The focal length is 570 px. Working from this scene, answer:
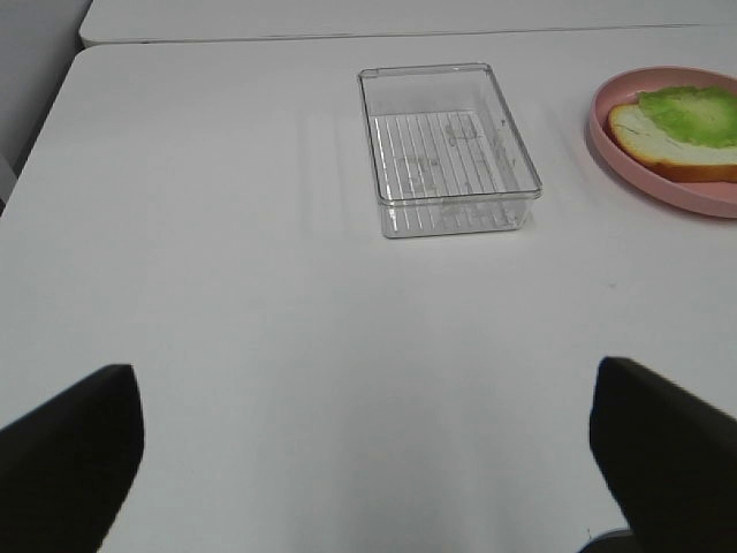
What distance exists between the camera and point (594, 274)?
1.488 ft

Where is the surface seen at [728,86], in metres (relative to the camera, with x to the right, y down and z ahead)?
(0.376, -0.170, 0.594)

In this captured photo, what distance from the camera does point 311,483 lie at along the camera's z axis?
345 mm

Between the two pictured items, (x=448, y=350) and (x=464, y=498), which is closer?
(x=464, y=498)

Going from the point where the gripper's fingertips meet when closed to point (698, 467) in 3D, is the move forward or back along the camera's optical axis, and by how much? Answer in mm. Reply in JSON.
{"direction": "back", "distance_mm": 33}

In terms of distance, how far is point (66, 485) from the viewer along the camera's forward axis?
93 millimetres

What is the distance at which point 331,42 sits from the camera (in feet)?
2.258

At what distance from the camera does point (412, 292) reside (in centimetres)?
44.2

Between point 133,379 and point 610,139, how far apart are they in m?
0.529

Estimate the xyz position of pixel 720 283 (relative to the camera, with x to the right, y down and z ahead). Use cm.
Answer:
(27.6, 2.6, 44.7)

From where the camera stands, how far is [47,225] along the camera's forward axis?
487mm

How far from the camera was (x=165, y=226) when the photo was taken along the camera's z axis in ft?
1.595

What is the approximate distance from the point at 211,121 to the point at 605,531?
1.600 ft

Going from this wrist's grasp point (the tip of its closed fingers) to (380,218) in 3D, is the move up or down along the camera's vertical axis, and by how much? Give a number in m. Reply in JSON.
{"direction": "up", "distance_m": 0.059}

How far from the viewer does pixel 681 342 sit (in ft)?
1.348

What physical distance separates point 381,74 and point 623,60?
298 millimetres

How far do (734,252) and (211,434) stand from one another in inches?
16.85

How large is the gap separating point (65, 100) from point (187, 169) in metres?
0.185

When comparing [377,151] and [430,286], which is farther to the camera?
[377,151]

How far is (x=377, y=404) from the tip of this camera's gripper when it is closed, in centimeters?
26.7

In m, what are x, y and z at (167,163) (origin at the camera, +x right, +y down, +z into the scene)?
(-0.188, -0.084, 0.541)

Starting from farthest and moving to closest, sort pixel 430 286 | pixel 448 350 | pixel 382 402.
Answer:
pixel 430 286 → pixel 448 350 → pixel 382 402

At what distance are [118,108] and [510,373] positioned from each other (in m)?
0.472

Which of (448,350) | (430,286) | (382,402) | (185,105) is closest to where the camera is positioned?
(382,402)

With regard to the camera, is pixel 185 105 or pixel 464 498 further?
pixel 185 105

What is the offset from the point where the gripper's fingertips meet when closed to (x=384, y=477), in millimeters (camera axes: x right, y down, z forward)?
(11, 106, 226)

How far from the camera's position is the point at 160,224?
488 millimetres
